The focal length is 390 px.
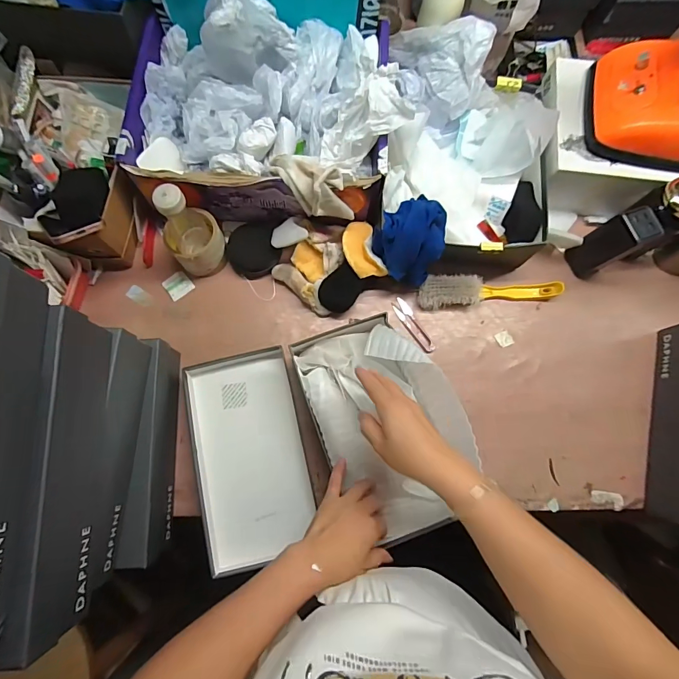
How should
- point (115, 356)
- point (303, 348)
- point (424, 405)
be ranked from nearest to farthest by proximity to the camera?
1. point (115, 356)
2. point (424, 405)
3. point (303, 348)

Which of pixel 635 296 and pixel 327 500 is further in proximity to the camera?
pixel 635 296

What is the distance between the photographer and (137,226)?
2.147ft

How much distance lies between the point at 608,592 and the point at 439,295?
0.430 metres

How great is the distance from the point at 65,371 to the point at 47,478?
0.097m

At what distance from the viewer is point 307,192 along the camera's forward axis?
0.559m

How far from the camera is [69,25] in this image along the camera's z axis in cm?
63.3

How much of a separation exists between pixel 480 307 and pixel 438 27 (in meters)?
0.457

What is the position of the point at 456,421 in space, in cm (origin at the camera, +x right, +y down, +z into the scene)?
(13.8, 9.7, 47.5)

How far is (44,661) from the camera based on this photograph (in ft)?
1.951

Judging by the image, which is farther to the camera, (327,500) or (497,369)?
(497,369)

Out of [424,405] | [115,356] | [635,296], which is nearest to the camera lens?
[115,356]

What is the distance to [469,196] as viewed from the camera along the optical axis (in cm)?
65.6

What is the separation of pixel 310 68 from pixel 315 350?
447 mm

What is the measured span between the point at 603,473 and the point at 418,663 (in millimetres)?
479

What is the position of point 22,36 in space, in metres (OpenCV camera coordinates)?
(-0.530, -0.507, 0.603)

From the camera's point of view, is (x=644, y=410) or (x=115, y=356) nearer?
(x=115, y=356)

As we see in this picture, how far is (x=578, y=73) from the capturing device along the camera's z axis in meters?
0.655

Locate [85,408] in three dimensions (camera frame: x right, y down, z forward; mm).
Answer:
(-264, 71, 385)

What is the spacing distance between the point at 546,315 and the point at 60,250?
0.819 meters

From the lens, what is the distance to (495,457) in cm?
62.1

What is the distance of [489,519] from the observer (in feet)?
1.189

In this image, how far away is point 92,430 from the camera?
0.397 meters
